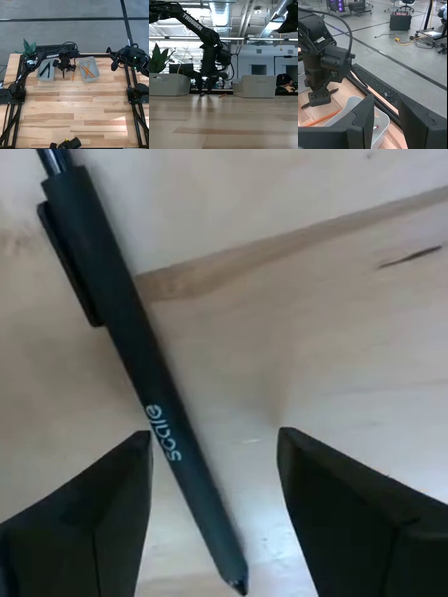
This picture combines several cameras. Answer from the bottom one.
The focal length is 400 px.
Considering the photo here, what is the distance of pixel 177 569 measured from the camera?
0.453ft

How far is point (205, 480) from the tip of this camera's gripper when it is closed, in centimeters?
1.3

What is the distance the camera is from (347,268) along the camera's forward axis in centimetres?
9.6

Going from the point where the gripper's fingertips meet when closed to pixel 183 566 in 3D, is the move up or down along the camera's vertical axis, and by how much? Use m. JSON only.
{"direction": "down", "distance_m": 0.047}

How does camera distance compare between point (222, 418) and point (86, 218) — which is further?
point (222, 418)

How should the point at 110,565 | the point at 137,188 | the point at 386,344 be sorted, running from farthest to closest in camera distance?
the point at 386,344
the point at 137,188
the point at 110,565

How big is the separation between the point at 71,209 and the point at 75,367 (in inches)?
1.56

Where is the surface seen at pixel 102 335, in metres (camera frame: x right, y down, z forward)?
(-0.031, -0.010, 0.099)

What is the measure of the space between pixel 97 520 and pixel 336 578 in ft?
0.156

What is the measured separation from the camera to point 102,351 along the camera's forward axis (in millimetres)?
101

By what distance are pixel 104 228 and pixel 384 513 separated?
0.250ft

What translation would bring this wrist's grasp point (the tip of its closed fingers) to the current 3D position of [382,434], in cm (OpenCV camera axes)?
(4.7, -0.3, 0.7)

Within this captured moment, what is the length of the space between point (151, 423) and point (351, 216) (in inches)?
2.69

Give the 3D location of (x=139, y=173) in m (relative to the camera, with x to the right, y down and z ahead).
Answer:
(-0.018, -0.042, 0.083)

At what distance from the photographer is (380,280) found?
9.7 centimetres

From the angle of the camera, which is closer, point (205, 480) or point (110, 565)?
point (110, 565)

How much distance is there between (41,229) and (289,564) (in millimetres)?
127

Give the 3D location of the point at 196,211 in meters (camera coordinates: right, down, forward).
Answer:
(-0.006, -0.035, 0.088)

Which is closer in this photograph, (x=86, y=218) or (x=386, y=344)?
(x=86, y=218)

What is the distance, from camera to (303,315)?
10.0 cm

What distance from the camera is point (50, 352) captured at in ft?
0.327

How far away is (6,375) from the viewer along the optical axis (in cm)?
10.2

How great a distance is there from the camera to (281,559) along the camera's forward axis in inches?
5.44

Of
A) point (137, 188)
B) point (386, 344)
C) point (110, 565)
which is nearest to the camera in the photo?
point (110, 565)

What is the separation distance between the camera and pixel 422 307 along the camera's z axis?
0.101 meters

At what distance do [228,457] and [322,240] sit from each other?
0.207 ft

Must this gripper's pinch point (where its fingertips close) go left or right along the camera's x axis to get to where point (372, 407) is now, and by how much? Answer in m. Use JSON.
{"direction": "right", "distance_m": 0.042}
